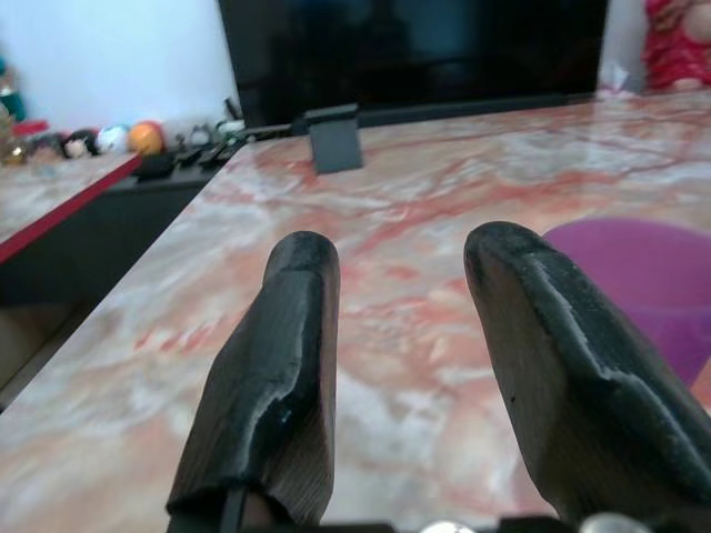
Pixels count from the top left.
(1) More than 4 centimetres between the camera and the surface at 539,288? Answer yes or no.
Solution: yes
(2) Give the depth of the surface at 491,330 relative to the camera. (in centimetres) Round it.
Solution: The surface at 491,330 sits about 9 centimetres away.
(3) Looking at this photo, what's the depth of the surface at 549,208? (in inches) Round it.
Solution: That's 17 inches.
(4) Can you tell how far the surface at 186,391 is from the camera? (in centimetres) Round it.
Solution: 27 centimetres, roughly.
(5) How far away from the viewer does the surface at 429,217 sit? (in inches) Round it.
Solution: I'd estimate 18 inches.
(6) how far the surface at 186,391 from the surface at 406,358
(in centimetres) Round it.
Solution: Around 13 centimetres, point to point.
